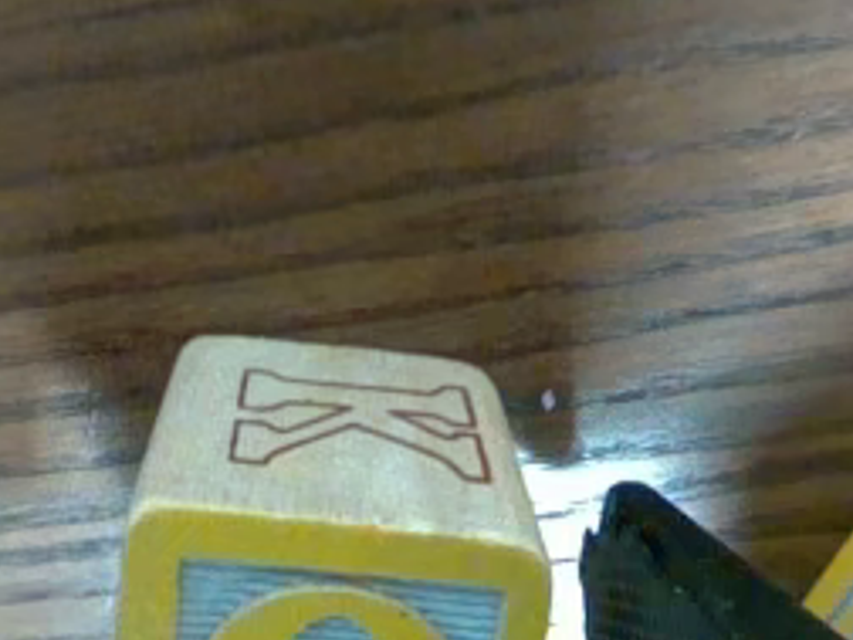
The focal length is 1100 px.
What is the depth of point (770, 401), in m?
0.104
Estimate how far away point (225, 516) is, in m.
0.075
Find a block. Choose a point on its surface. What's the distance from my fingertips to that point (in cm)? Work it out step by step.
Where the fingertips would meet: at (261, 549), depth ≈ 9.5 cm
Block: at (336, 563), depth ≈ 7.5 cm
Forward = object depth − fingertip depth = 7.5 − 9.5 = -2.0 cm
Right of the fingertips ≈ 0.5 cm
Down from the fingertips ≈ -0.6 cm
Total distance = √(forward² + right² + down²) = √((-2.0)² + 0.5² + (-0.6)²) = 2.1 cm
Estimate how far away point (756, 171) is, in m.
0.099
